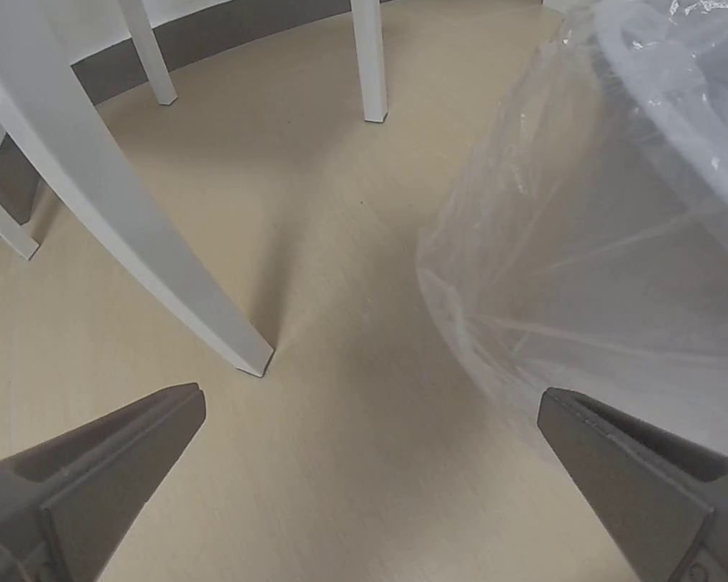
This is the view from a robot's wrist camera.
Pixel (90, 384) sits 11.8 inches from the camera.
In this image, the depth of pixel (379, 339) is roughly 12.0 inches.
Seen from the camera, pixel (352, 167) lies at a depth of 15.9 inches.
In this image, the depth of pixel (209, 43) is roughly 22.7 inches.
The distance separating pixel (408, 70) and pixel (90, 384) is roughly 22.7 inches.
The distance between the lens and pixel (187, 184) is 16.4 inches.
